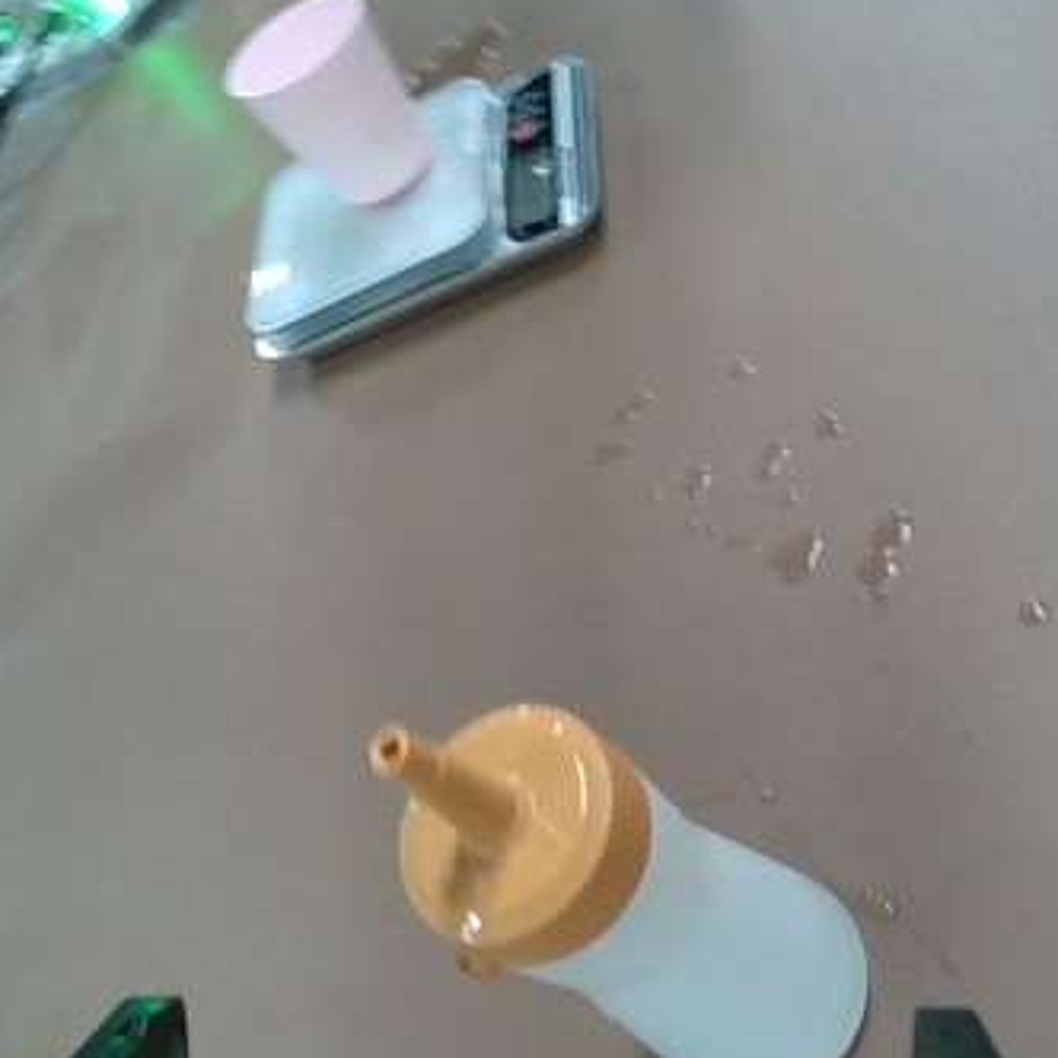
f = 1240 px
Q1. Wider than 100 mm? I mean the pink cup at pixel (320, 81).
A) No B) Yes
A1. A)

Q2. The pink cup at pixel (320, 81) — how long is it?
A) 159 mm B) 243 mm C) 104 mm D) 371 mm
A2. C)

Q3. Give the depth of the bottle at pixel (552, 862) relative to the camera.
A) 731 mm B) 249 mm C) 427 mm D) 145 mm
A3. B)

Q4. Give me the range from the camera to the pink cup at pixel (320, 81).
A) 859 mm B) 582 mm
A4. B)

